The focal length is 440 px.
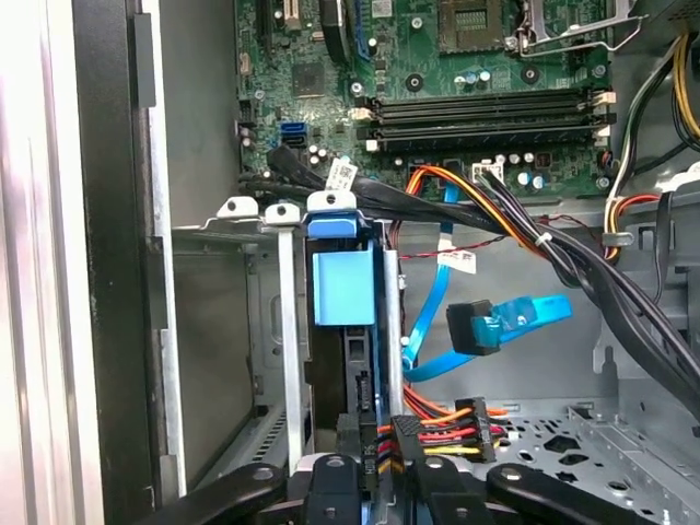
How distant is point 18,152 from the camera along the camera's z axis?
0.333 meters

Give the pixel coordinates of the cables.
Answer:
[442,430]

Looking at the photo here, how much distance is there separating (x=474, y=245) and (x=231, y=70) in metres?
0.195

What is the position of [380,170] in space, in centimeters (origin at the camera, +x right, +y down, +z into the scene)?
(2.2, -6.5, 29.0)

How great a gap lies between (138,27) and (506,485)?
177 mm

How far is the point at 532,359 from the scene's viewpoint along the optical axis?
0.995ft

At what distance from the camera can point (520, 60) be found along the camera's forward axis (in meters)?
0.281

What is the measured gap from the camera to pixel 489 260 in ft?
1.000

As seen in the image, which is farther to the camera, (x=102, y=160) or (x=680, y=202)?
(x=680, y=202)

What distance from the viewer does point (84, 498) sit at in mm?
338

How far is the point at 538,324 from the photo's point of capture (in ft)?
0.593

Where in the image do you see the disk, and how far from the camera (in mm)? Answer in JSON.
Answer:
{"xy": [342, 286], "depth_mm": 154}

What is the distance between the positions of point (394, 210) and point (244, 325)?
0.454 feet

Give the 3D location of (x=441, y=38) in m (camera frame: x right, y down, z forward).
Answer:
(0.062, -0.151, 0.284)

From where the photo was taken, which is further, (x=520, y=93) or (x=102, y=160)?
(x=520, y=93)

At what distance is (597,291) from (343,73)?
20.5cm

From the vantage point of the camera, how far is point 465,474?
11.5cm

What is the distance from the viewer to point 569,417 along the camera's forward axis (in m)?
0.293

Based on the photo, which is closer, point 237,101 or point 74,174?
point 237,101
